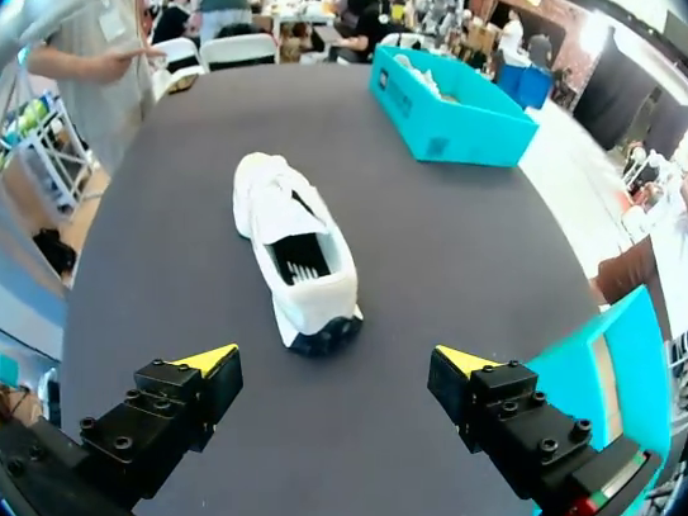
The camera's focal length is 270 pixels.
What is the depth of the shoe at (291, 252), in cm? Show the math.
Physical size ≈ 8.2 cm
Opposite edges: (260, 265), (339, 233)
Size in pixels = √((339 − 260)² + (265 − 233)²) = 85 px
Distance = focal length × physical size ÷ size in pixels = 270 × 8.2 ÷ 85 = 26.0 cm
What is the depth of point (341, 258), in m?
0.237
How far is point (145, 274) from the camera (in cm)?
30.9
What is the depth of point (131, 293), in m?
0.290
